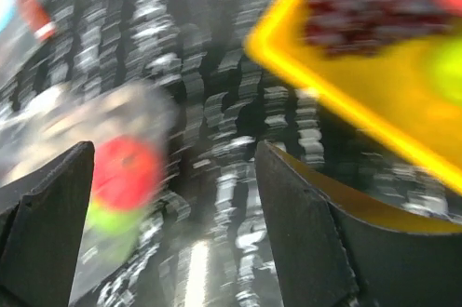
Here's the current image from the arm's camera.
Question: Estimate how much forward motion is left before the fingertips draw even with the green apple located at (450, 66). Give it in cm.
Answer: 14.7

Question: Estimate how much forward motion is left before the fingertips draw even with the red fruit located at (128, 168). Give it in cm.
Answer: 10.9

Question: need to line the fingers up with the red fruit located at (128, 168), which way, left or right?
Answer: left

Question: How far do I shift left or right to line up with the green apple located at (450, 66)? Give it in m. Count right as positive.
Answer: 0.243

